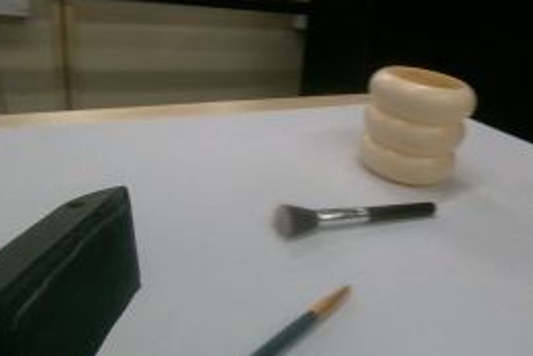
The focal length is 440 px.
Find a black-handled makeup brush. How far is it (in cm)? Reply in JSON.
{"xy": [295, 219], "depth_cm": 31.8}
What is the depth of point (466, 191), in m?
0.448
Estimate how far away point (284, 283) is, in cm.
27.7
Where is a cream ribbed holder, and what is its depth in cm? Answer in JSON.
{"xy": [421, 101], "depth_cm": 39.9}
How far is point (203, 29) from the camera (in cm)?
163.9
